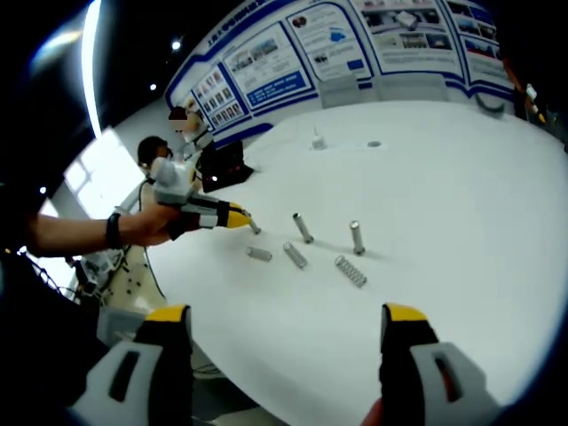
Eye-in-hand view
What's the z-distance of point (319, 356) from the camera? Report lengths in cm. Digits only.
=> 16.6
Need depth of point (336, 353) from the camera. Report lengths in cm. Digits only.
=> 16.1
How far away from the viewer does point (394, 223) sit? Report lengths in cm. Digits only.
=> 25.2
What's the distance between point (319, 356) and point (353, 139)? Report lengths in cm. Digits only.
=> 55.5
